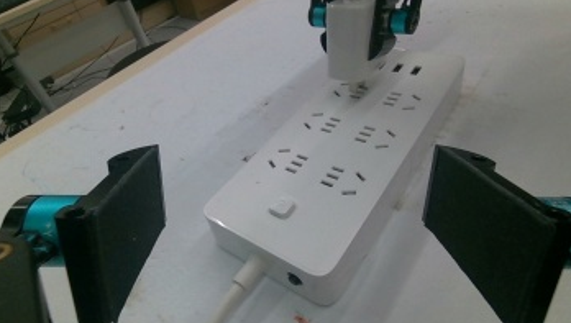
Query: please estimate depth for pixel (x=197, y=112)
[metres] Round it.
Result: 0.35 m
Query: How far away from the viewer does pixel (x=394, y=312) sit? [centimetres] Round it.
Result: 18 cm
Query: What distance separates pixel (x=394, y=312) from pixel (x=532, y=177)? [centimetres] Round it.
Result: 12 cm
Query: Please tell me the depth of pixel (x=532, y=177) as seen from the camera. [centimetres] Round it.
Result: 22 cm
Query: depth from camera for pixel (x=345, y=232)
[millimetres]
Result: 181 mm
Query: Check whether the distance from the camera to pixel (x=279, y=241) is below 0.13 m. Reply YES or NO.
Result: NO
